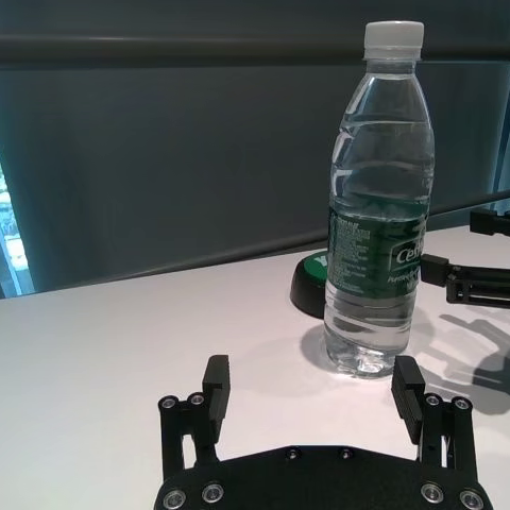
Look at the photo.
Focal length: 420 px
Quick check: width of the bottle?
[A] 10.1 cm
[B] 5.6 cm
B
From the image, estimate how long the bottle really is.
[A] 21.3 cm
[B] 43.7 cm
A
